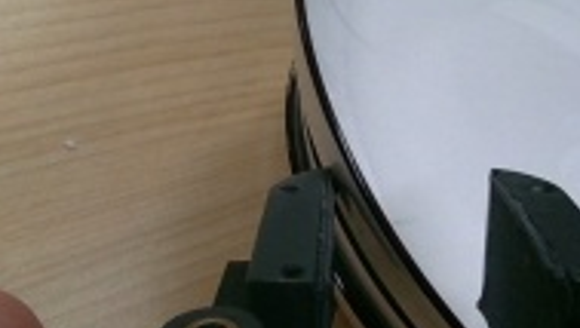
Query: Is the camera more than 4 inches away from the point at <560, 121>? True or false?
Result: True
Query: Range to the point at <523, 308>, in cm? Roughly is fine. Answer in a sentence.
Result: The z-distance from the camera to the point at <523, 308> is 8 centimeters.
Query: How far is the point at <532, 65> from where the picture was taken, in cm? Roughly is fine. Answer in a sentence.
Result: The point at <532, 65> appears at a camera distance of 19 centimeters.
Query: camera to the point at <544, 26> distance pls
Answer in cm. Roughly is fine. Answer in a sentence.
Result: The point at <544, 26> sits 19 centimeters from the camera.
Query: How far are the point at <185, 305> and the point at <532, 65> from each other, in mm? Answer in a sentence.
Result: In the real scene, the point at <185, 305> and the point at <532, 65> are separated by 115 millimeters, point to point.
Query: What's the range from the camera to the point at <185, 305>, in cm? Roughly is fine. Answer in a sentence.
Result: The z-distance from the camera to the point at <185, 305> is 15 centimeters.
